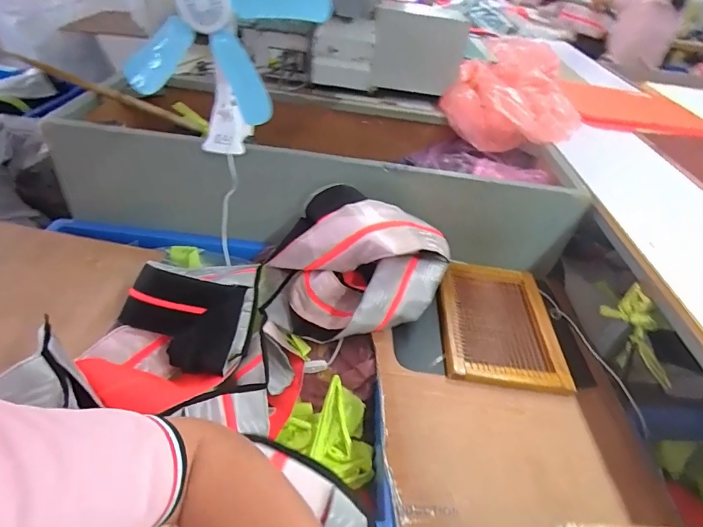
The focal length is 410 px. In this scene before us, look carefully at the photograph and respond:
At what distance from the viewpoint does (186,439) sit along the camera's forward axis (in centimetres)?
29.5

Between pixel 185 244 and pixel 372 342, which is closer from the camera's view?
pixel 372 342

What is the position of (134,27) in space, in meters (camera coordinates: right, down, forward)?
(-0.737, -0.800, 1.404)

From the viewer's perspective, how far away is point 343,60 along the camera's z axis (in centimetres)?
94.0

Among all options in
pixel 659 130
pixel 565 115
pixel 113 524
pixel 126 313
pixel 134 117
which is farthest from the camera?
pixel 659 130

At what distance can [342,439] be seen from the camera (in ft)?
2.477

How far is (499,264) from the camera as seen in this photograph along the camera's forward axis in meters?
1.013

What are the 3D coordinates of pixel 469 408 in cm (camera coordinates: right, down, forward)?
(20.9, 25.8, 73.6)

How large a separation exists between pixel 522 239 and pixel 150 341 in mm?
819

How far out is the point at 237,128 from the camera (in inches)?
33.67

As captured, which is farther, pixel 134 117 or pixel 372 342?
pixel 134 117

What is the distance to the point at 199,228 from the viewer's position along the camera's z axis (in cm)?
99.8

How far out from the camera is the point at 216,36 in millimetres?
698

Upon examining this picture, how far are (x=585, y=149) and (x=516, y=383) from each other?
64.9 cm

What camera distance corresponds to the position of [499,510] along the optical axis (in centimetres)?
61.5

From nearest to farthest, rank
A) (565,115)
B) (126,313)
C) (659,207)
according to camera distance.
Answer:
(126,313)
(659,207)
(565,115)

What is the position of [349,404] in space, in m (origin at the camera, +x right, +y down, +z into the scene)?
(-0.004, 0.266, 0.778)

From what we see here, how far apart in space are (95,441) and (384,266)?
2.072 ft

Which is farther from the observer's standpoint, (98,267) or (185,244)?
(185,244)

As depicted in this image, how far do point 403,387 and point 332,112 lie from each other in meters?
0.756

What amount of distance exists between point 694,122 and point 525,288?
97.5 centimetres

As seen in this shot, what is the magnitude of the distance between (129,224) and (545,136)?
1.103 meters

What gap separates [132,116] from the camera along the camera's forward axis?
1022 mm
